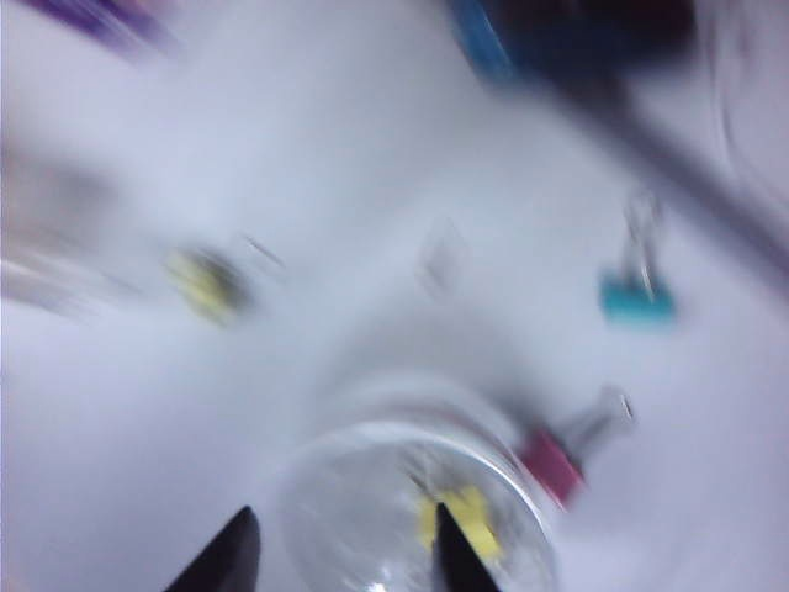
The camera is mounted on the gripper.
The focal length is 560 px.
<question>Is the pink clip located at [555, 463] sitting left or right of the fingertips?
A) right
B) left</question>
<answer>A) right</answer>
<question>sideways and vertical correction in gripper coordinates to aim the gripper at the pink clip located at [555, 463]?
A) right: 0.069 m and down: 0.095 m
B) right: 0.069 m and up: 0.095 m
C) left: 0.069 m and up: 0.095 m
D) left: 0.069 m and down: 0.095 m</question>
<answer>A) right: 0.069 m and down: 0.095 m</answer>
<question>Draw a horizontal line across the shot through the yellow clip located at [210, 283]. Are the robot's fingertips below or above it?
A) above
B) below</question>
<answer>B) below</answer>
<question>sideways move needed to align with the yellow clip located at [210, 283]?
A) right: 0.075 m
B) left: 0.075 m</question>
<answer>B) left: 0.075 m</answer>
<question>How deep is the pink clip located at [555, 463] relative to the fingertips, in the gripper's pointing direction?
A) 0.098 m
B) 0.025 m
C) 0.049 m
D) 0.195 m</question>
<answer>A) 0.098 m</answer>
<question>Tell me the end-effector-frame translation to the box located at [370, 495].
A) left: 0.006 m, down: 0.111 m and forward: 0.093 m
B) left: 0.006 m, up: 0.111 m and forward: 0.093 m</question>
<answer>A) left: 0.006 m, down: 0.111 m and forward: 0.093 m</answer>
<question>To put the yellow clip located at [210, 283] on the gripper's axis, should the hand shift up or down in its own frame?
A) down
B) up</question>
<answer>A) down</answer>
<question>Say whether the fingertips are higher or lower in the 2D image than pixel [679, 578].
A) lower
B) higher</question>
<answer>B) higher</answer>
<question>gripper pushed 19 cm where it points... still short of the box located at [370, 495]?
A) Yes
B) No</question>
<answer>B) No</answer>
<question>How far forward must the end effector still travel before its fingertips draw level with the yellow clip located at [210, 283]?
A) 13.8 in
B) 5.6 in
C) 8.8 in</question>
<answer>B) 5.6 in</answer>
